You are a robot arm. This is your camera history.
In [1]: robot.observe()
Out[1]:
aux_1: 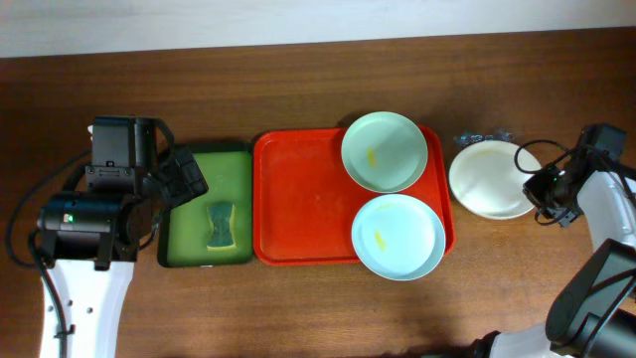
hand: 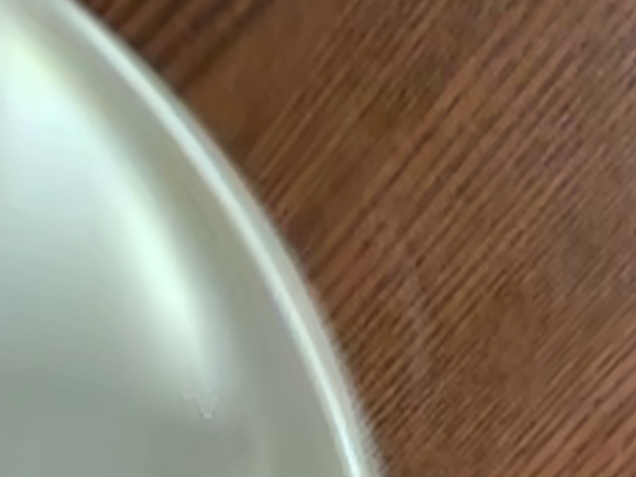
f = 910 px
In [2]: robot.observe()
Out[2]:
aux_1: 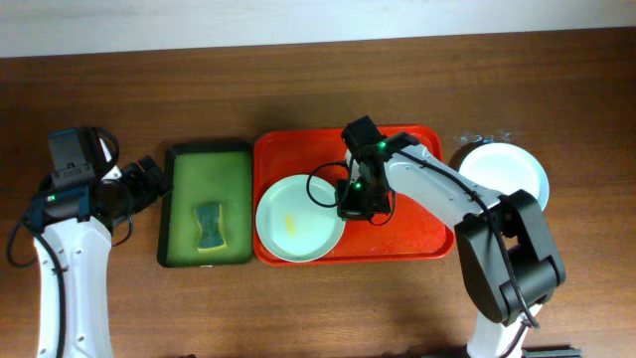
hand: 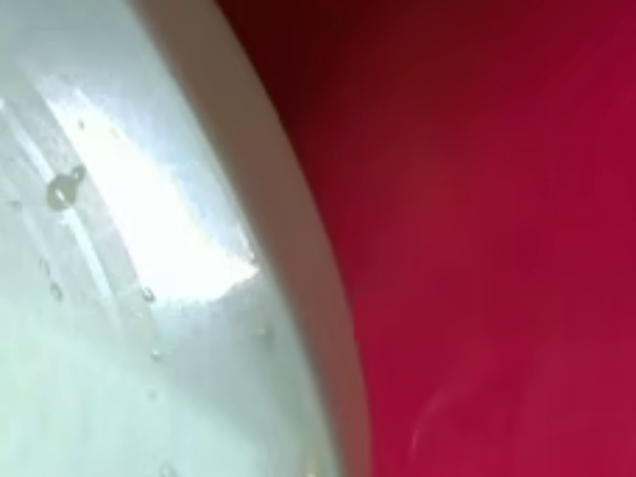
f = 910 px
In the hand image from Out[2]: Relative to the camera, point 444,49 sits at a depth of 9.6 cm.
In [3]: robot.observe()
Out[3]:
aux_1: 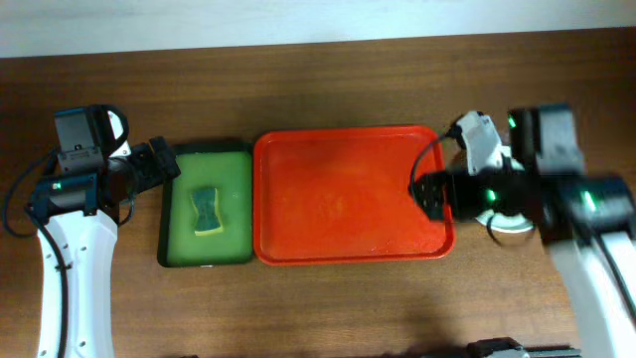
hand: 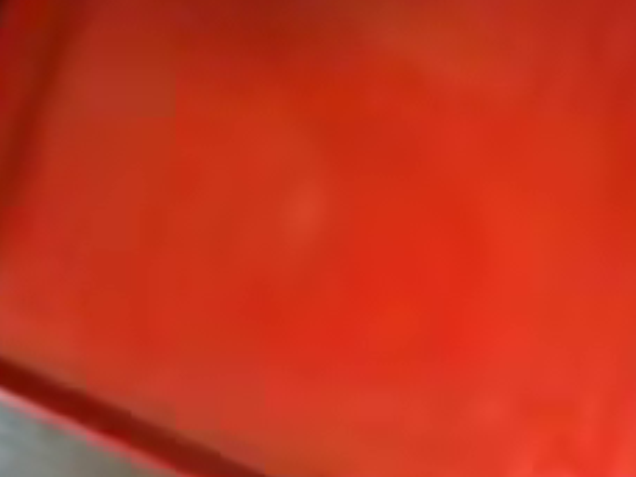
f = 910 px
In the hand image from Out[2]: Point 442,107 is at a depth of 9.9 cm.
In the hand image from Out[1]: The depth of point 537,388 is 14.5 cm.
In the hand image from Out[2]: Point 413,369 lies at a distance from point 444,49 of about 4.3 cm.
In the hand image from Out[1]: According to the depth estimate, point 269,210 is 14.7 cm from the camera.
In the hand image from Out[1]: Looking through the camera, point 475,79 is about 13.8 cm away.
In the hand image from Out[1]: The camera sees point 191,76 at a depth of 14.5 cm.
